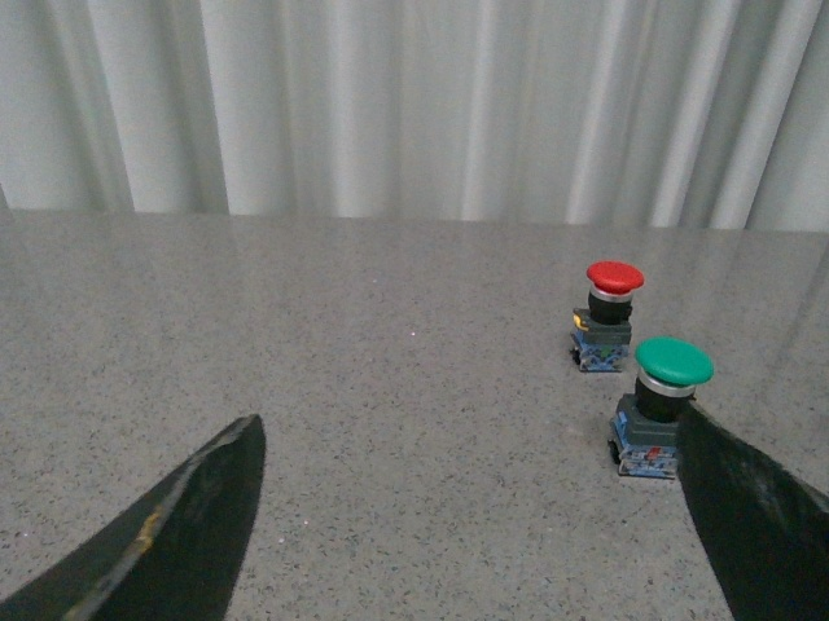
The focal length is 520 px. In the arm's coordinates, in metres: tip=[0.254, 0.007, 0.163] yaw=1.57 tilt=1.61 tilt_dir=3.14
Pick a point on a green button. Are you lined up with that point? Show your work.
Green button: at (671, 361)
Going straight down, the gripper lands: below the image
Gap right in the image ~ 0.122 m
Gap up in the image ~ 0.135 m
Image right, in the arm's axes = (cos(yaw), sin(yaw)) = (cos(1.57), sin(1.57)) = (0.001, 1.000)
Image up, in the arm's axes = (-sin(yaw), cos(yaw)) = (-1.000, 0.001)
Move = gap right * image right + gap up * image up = 0.122 * (0.001, 1.000) + 0.135 * (-1.000, 0.001) = (-0.135, 0.122) m
Target = tip + move = (0.254, 0.007) + (-0.135, 0.122) = (0.119, 0.129) m
Length of the move = sqrt((-0.135)**2 + 0.122**2) = 0.182 m
Lined up (within 0.02 m)? 0.182 >= 0.02, so no
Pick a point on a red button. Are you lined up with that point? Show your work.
Red button: at (614, 277)
Going straight down, the gripper lands: below the image
Gap right in the image ~ 0.127 m
Gap up in the image ~ 0.235 m
Image right, in the arm's axes = (cos(yaw), sin(yaw)) = (cos(1.57), sin(1.57)) = (0.001, 1.000)
Image up, in the arm's axes = (-sin(yaw), cos(yaw)) = (-1.000, 0.001)
Move = gap right * image right + gap up * image up = 0.127 * (0.001, 1.000) + 0.235 * (-1.000, 0.001) = (-0.235, 0.127) m
Target = tip + move = (0.254, 0.007) + (-0.235, 0.127) = (0.019, 0.134) m
Length of the move = sqrt((-0.235)**2 + 0.127**2) = 0.267 m
Lined up (within 0.02 m)? 0.267 >= 0.02, so no
